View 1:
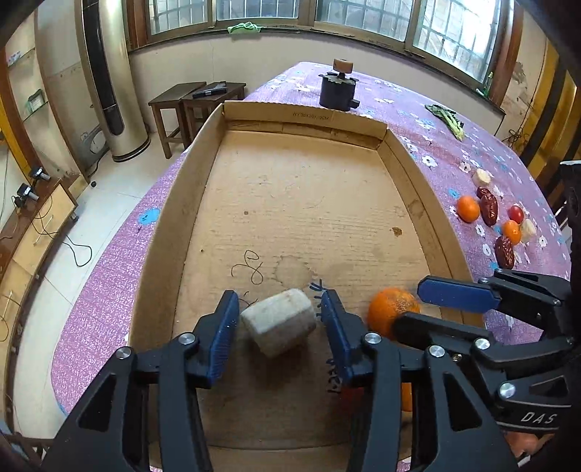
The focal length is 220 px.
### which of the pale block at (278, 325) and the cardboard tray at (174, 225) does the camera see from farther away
the cardboard tray

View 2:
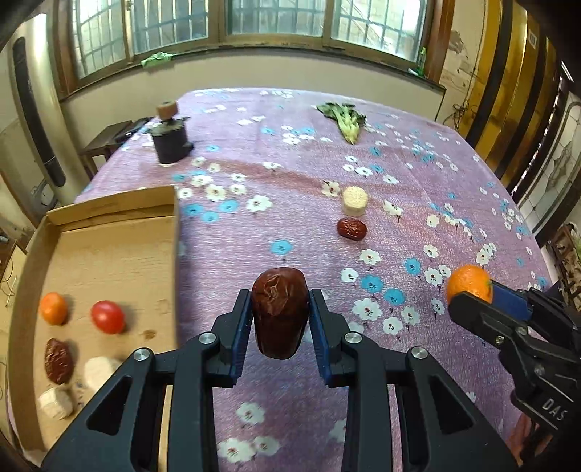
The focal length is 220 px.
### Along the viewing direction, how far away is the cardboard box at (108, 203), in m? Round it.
approx. 0.20 metres

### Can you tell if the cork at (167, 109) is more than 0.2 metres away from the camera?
yes

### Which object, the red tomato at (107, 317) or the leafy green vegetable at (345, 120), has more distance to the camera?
the leafy green vegetable

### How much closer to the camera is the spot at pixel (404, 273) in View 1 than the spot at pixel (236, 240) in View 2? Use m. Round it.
0.07 metres

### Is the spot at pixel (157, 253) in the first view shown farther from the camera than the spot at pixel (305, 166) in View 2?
no

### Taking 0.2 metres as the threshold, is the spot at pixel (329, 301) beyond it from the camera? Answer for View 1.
no

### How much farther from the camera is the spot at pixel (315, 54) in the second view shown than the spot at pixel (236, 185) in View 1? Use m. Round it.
0.70 metres

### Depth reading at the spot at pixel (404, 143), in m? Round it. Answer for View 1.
approx. 0.28 metres

